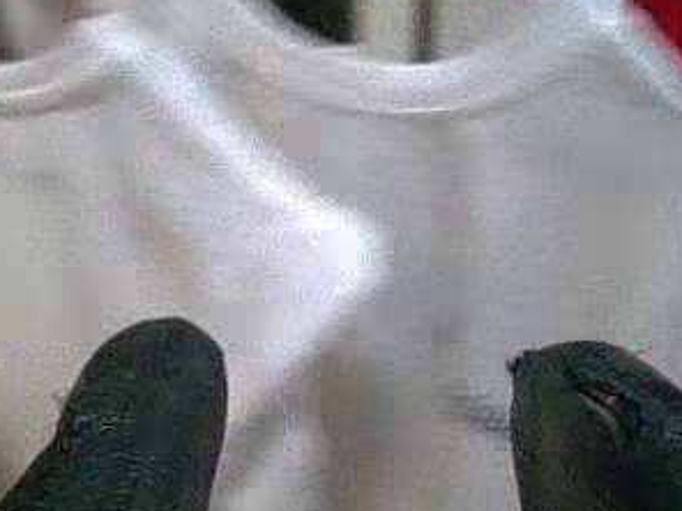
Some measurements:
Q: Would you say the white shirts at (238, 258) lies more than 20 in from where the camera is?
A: No
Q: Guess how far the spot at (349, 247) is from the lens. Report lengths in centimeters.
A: I'd say 26.6 cm.
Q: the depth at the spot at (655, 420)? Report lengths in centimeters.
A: Depth: 7.8 cm.
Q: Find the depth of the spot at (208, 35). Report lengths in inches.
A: It's about 15.1 in away.
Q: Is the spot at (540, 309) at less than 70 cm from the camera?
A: Yes
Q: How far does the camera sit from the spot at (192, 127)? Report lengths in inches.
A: 11.1 in, roughly.
